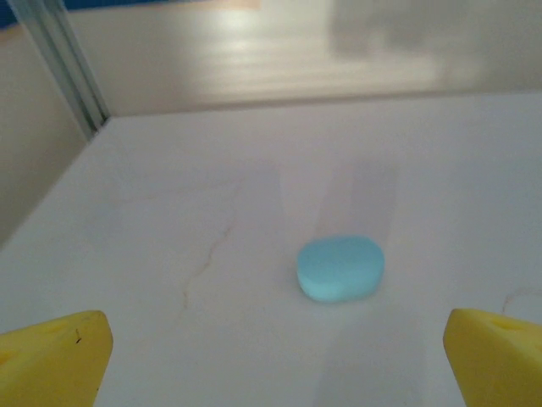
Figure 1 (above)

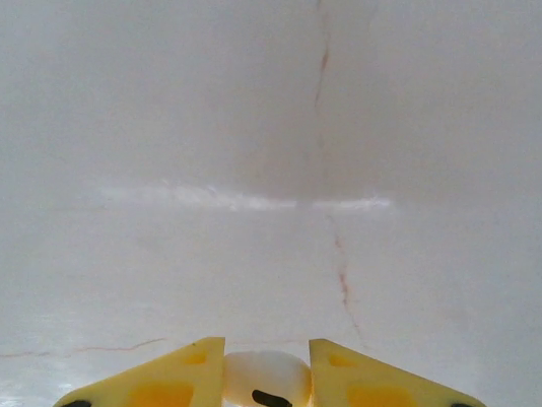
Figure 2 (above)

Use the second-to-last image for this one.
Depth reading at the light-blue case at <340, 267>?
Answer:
8.5 inches.
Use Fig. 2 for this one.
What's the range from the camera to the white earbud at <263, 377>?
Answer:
3.3 inches.
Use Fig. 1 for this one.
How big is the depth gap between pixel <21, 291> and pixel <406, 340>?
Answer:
2.2 inches.
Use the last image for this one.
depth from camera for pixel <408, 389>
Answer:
2.7 inches.
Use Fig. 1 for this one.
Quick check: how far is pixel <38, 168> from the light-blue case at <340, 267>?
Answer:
15.6 inches.
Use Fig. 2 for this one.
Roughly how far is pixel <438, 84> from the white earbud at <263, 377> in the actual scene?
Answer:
3.4 inches.
